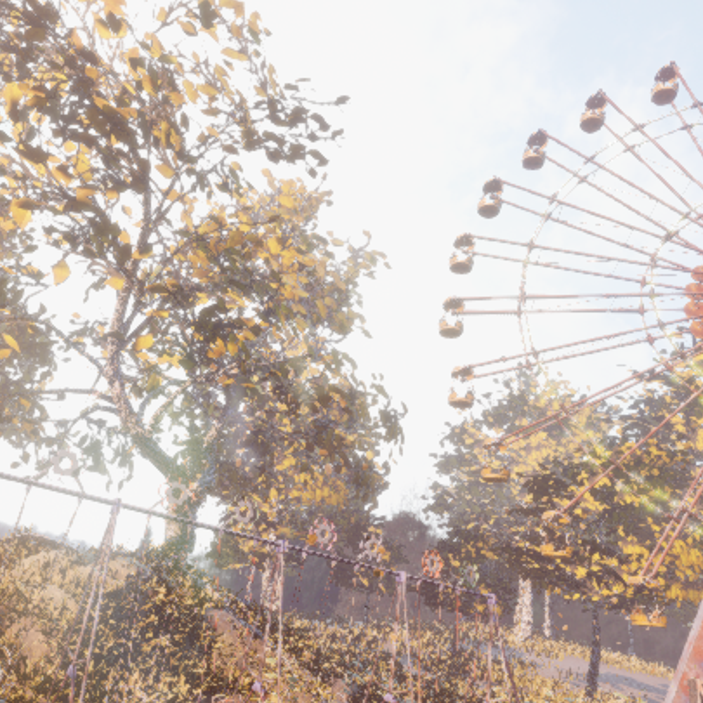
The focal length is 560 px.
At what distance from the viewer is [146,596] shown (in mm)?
20790

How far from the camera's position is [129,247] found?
2427 centimetres

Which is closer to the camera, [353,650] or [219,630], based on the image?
[219,630]

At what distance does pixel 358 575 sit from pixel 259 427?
25.0 meters

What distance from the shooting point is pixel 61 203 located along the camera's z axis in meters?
27.8

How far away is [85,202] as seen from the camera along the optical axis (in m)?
22.9

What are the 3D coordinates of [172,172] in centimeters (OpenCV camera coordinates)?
(-801, -770, 2418)

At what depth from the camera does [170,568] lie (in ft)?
92.7

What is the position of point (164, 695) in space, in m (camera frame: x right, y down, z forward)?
(-6.41, 11.68, 17.11)

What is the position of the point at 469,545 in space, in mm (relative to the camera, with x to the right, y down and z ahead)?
(10142, 17728, 50523)

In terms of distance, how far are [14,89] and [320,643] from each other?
4338 cm

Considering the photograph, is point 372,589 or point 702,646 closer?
point 702,646

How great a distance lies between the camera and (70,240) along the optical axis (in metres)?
22.3

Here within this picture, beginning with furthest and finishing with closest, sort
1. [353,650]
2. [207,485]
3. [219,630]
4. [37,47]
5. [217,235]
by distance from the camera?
[353,650]
[207,485]
[217,235]
[219,630]
[37,47]

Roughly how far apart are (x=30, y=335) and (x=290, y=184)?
78.6 feet

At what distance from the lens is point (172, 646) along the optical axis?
20.1 metres

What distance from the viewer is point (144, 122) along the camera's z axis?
2113 cm

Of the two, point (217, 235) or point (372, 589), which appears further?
point (372, 589)

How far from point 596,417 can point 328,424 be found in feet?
198

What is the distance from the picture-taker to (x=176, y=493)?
30840 millimetres

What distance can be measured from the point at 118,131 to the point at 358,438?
2168cm

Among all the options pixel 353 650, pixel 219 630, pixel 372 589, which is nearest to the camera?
pixel 219 630

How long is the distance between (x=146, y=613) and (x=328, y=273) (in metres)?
29.7
